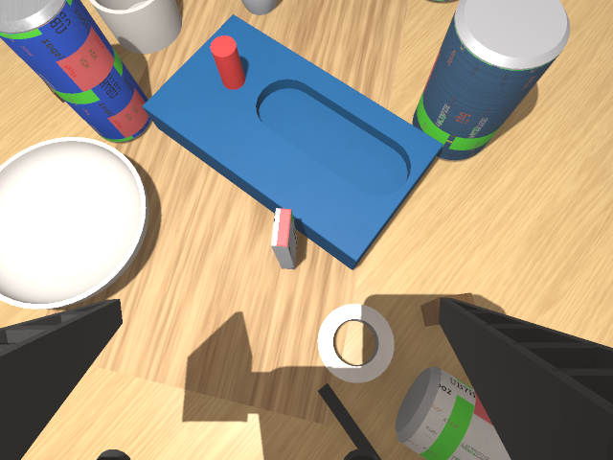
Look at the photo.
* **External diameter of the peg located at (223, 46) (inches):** 0.7 in
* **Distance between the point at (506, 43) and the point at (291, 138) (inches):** 6.4 in
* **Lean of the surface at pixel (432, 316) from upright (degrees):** 0 degrees
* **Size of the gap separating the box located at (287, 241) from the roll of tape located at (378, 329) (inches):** 1.7 in
